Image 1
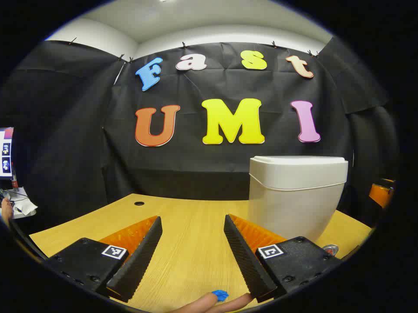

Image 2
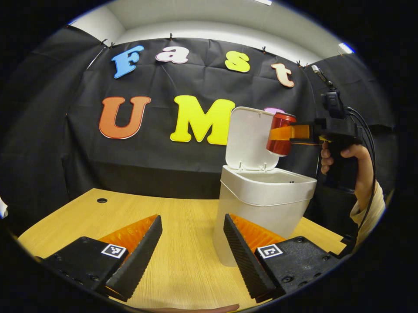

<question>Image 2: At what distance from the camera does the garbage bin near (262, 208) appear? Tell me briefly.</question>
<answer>I'd estimate 21.1 centimetres.</answer>
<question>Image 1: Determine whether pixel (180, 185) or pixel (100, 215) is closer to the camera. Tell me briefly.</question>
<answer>Pixel (100, 215) is nearer.</answer>
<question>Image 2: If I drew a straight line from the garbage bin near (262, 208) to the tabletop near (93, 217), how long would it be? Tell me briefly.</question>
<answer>Approximately 57.2 centimetres.</answer>
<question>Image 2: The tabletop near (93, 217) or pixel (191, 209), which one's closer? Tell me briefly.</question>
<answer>Should be the tabletop near (93, 217).</answer>
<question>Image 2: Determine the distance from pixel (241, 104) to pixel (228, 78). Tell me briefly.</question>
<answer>~21.6 centimetres</answer>
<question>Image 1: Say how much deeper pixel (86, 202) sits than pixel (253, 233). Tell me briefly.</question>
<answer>About 47.1 centimetres further away.</answer>
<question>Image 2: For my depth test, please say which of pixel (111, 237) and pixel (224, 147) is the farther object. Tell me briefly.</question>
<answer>It would be pixel (224, 147).</answer>
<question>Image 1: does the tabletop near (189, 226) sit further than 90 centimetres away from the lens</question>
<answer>No.</answer>
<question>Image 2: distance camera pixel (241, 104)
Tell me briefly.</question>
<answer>It's about 78.9 centimetres away.</answer>
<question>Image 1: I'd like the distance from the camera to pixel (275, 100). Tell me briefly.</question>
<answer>It's about 72.2 centimetres away.</answer>
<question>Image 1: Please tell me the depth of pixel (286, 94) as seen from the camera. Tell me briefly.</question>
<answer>Looks like 71.0 centimetres.</answer>
